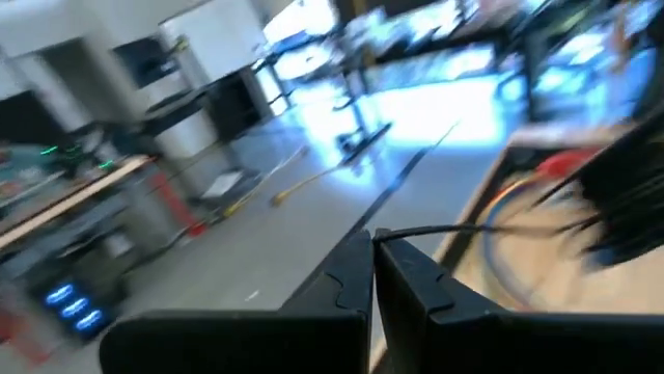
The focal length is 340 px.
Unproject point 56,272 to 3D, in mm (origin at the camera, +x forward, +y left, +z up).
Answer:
(1963, 1650, -487)

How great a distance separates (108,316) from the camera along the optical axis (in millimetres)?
2141

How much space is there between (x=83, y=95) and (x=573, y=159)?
402.1 centimetres

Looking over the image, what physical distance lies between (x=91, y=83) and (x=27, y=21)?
0.631 metres

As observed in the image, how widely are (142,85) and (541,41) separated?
9.418 feet

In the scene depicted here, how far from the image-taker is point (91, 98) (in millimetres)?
3275

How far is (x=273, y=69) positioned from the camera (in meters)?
4.318

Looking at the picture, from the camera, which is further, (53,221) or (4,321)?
(53,221)

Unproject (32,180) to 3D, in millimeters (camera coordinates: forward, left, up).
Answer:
(2135, 1948, 65)

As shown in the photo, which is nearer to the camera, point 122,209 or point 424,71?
point 122,209

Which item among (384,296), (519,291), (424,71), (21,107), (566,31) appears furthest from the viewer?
(424,71)

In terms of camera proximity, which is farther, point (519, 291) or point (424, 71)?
point (424, 71)

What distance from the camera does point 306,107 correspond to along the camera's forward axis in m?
4.632

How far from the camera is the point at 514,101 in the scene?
2.716 m

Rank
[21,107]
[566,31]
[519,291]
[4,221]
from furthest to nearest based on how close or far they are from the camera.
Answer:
1. [21,107]
2. [566,31]
3. [4,221]
4. [519,291]

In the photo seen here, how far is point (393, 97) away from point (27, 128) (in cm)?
338.7

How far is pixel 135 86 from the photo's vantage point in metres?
2.487

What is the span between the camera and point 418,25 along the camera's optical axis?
7.330ft

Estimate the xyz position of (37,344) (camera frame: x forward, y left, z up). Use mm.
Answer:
(2141, 1916, -992)

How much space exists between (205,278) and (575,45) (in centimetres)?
310.7

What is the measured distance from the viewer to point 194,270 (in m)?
2.351

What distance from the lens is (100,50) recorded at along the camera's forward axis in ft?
10.776

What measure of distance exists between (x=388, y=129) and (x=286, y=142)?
1.306m
